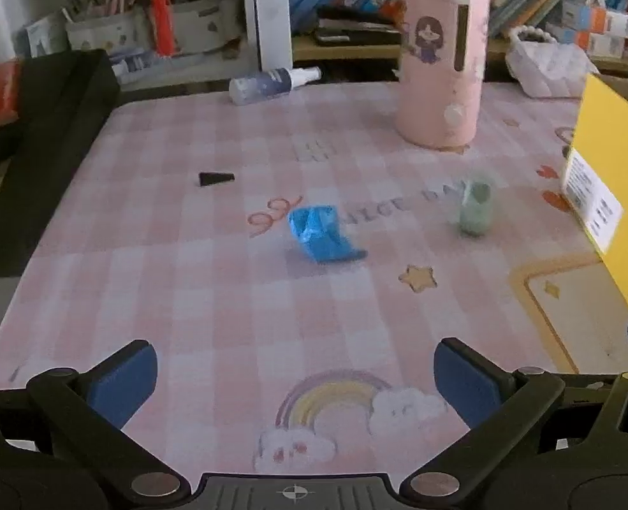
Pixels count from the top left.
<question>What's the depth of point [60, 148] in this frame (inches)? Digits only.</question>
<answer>16.6</answer>
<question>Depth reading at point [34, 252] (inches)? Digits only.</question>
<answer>13.6</answer>
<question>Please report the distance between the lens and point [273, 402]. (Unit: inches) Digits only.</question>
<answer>9.8</answer>
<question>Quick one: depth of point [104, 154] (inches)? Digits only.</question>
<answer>18.3</answer>
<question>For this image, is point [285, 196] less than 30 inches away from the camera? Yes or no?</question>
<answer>Yes.</answer>
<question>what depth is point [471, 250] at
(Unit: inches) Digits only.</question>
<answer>13.5</answer>
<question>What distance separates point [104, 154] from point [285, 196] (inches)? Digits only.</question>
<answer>8.6</answer>
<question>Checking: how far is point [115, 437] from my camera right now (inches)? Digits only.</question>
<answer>2.8</answer>
